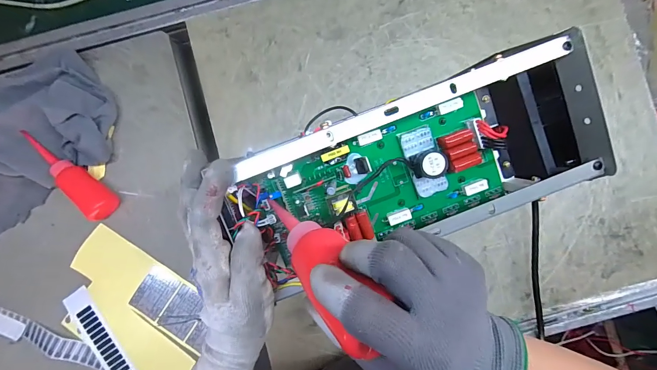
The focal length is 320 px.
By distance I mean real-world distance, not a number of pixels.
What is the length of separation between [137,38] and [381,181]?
0.497 m

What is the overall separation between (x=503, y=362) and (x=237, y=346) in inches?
7.27

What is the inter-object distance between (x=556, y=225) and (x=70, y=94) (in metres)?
0.781

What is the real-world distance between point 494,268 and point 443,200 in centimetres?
26.6

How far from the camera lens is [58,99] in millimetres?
480

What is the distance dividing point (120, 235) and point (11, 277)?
185 mm

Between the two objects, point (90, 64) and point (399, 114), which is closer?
point (399, 114)

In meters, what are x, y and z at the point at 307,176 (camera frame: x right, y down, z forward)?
(-0.020, -0.009, 0.307)

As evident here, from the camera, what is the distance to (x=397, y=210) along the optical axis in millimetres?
314

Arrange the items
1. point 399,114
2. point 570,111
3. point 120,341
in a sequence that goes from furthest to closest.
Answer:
1. point 120,341
2. point 570,111
3. point 399,114

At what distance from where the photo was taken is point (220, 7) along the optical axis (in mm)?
550

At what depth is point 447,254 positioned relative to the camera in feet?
0.602

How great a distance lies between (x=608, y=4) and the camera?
0.526 metres

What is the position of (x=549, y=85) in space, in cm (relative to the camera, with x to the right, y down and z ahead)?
(21.0, -9.5, 30.5)

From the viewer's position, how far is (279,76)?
52.6 cm

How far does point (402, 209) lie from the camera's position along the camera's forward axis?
1.025 ft

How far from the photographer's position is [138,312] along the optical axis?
50.0 centimetres

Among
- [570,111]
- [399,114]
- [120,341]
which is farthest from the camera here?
[120,341]

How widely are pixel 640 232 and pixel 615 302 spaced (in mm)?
119

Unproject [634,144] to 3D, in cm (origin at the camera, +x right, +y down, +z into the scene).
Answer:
(48.8, -6.5, 50.9)

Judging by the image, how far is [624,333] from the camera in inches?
39.98

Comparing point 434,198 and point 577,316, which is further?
point 577,316

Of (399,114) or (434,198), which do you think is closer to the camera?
(399,114)
